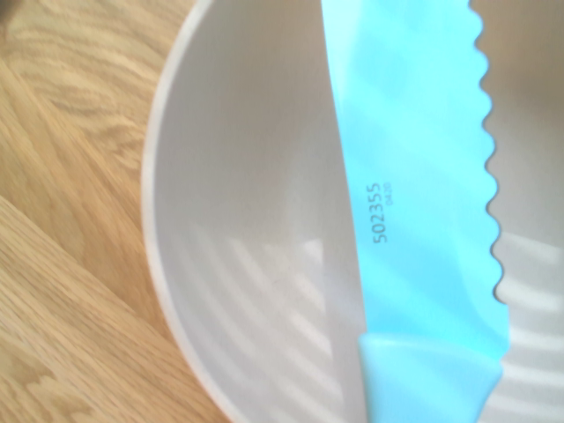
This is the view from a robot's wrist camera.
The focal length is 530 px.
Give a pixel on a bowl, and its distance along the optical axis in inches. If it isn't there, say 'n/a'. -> (238, 219), 7.7 inches
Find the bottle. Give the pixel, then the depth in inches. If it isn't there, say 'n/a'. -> n/a
